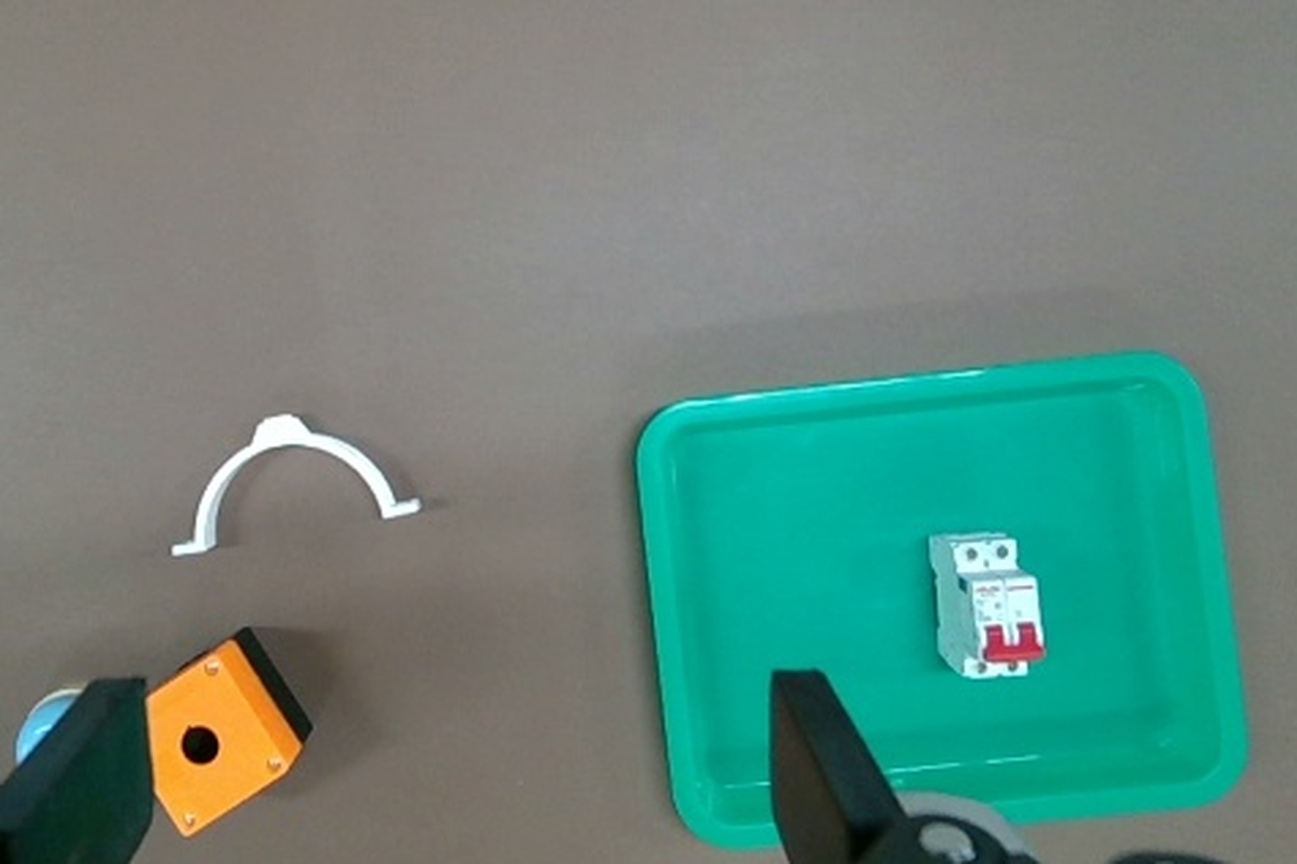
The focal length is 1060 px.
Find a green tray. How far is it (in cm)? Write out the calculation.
Position in the image: (745, 739)
Edges: (651, 633), (1226, 573)
Size in the image = sqrt((1226 - 651)**2 + (633 - 573)**2) = 578 px
Physical size ~ 33.6 cm
Distance = focal length * physical size / size in the image = 1060 * 33.6 / 578 = 61.6 cm
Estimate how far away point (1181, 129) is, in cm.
64.4
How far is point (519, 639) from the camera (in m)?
0.650
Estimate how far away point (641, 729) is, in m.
0.645
